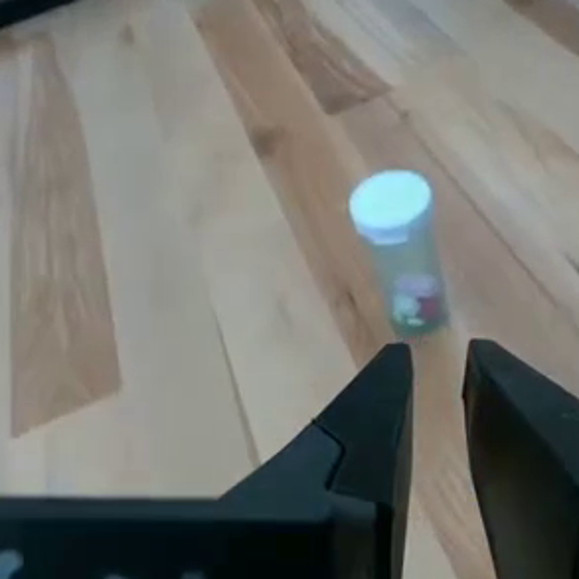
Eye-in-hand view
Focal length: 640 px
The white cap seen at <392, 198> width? 2.6 centimeters.
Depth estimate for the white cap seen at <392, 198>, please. 20.5 centimeters.
